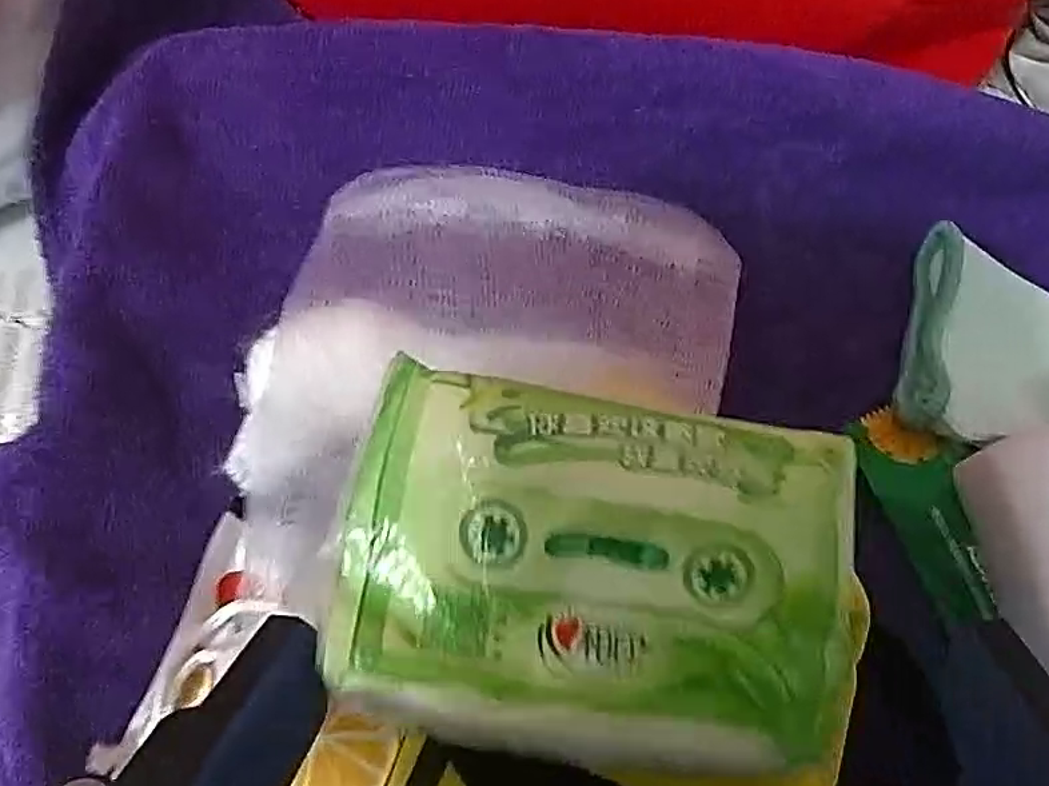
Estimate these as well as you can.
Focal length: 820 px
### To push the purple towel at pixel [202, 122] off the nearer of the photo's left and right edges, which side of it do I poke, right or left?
Right

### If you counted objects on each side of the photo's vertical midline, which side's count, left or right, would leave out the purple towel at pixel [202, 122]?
Right

